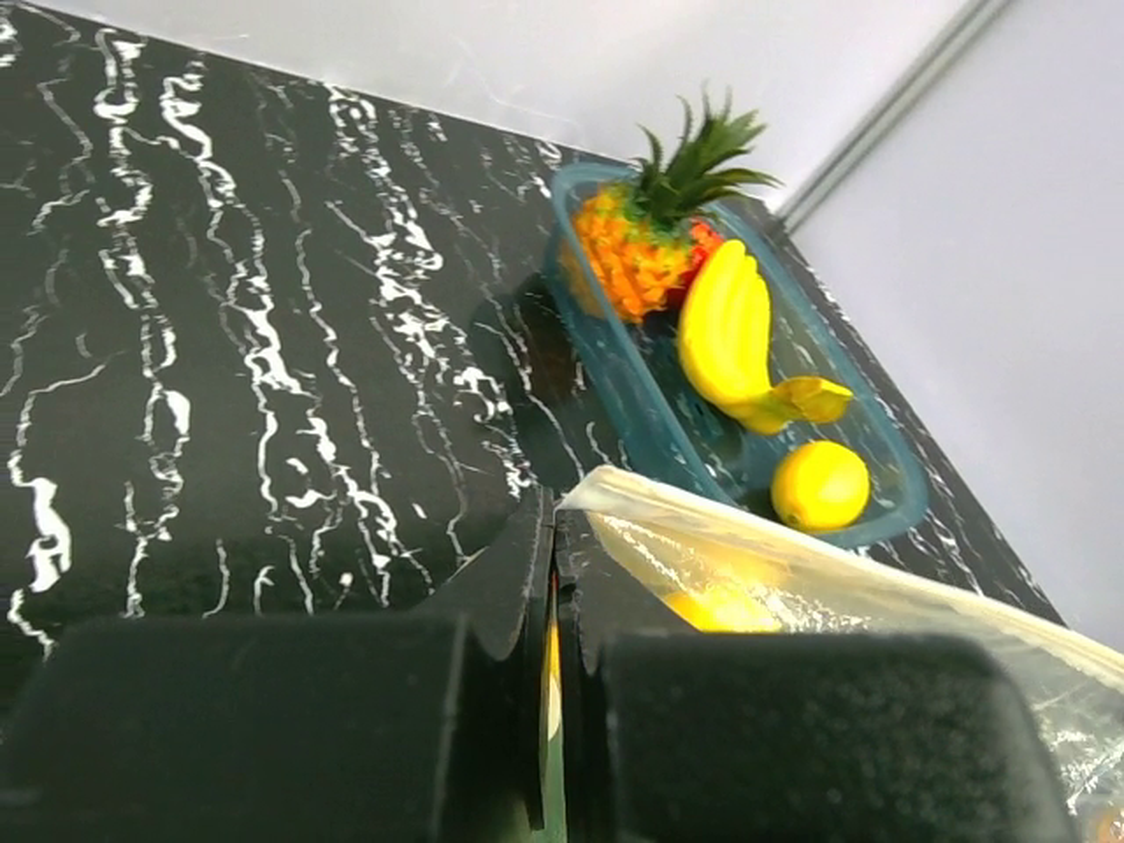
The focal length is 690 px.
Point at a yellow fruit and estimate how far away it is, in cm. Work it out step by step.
Pixel: (821, 483)
Endpoints: (771, 486), (868, 486)
Size in the image = 868 - 771 = 97 px
Physical size: about 7.4 cm
Depth = focal length * physical size / size in the image = 690 * 7.4 / 97 = 52.6 cm
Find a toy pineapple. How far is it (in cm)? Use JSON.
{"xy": [638, 241], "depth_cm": 50.5}
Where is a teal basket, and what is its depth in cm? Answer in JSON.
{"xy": [680, 443], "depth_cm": 41.4}
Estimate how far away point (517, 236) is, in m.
0.593
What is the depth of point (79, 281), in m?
0.360
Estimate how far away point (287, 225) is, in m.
0.461
